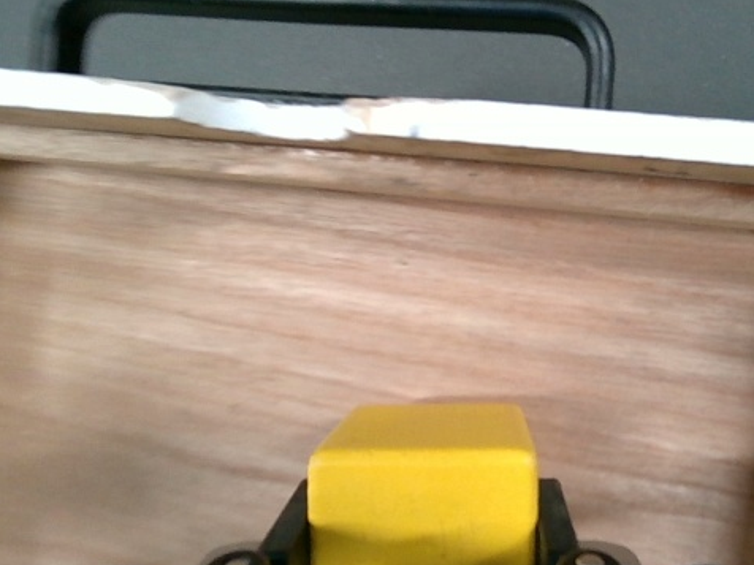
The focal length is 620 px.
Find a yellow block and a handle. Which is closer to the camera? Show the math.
Yellow block: pixel (423, 489), depth ≈ 13.3 cm
Handle: pixel (81, 0), depth ≈ 18.6 cm
Compare the depths: 13.3 < 18.6
Closer to the camera: yellow block
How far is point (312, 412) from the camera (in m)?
0.208
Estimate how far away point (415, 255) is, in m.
0.198
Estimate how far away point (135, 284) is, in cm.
21.1
